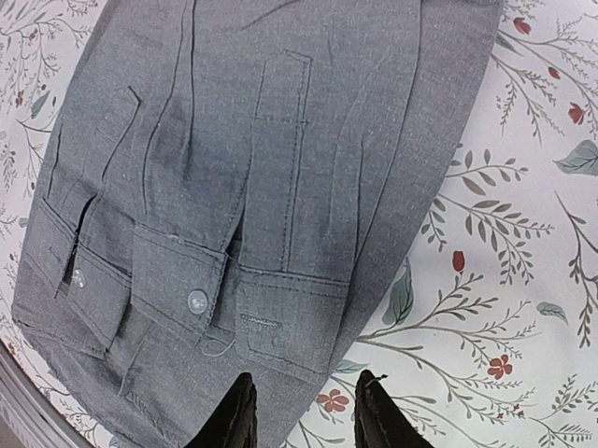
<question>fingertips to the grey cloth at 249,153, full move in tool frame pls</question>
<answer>Left by 2.6 centimetres / up by 5.3 centimetres / forward by 8.9 centimetres.</answer>
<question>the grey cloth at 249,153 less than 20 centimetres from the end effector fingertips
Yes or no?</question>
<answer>Yes.</answer>
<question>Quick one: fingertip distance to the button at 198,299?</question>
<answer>7.6 centimetres.</answer>
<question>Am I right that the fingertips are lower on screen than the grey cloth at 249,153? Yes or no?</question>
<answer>Yes.</answer>
